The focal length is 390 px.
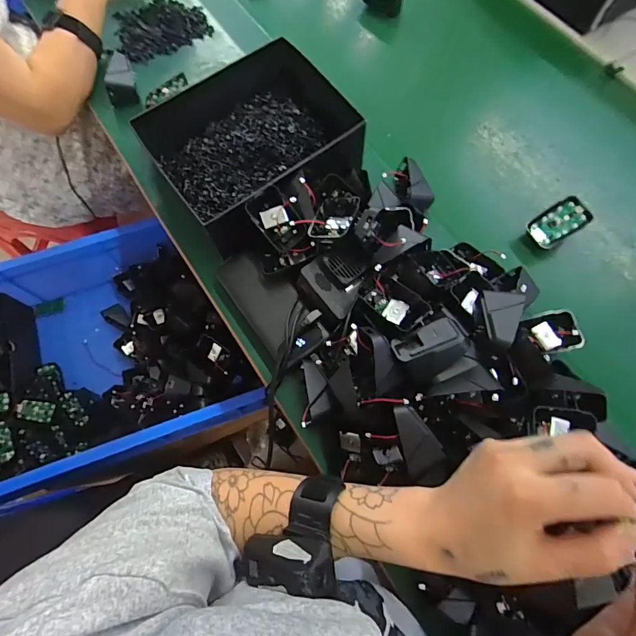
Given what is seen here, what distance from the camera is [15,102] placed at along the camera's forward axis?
21.49 inches

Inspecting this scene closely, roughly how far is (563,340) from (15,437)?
834mm

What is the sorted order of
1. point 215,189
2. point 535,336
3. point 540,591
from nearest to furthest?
point 540,591, point 535,336, point 215,189

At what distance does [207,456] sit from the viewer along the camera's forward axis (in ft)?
3.429

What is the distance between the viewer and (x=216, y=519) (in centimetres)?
30.6

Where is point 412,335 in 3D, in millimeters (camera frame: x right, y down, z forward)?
(90, 16, 375)

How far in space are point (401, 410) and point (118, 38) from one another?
75.2 cm

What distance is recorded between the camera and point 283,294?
468 millimetres

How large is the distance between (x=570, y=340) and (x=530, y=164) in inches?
10.90

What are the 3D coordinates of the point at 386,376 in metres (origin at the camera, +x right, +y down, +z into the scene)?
(0.065, 0.056, 0.380)

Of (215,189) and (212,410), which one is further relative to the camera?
(212,410)

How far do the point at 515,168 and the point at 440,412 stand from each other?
38.0 centimetres

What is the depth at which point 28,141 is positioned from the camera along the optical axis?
2.258 ft

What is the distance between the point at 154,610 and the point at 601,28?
0.931 m

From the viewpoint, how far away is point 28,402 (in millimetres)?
677

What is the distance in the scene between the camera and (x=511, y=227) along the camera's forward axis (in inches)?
21.06

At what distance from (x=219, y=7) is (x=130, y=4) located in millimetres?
243

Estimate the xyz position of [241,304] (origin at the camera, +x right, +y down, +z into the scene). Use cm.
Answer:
(-9.3, -1.7, 47.7)

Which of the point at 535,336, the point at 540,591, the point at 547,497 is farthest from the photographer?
the point at 535,336

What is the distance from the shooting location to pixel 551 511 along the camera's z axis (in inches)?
8.56

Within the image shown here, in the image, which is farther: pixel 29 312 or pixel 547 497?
pixel 29 312

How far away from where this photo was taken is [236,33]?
0.866 m

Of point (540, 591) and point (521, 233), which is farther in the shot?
point (521, 233)
